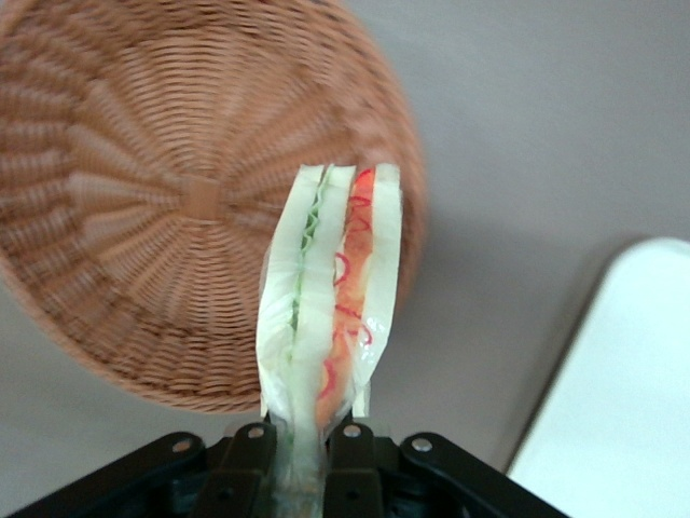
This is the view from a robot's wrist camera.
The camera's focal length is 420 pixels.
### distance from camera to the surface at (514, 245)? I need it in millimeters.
295 millimeters

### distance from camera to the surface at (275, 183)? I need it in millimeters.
288 millimeters

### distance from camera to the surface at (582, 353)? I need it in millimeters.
311 millimeters

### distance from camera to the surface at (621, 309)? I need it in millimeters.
298 millimeters

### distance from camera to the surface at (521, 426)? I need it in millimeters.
334 millimeters

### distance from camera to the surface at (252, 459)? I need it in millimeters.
104 millimeters

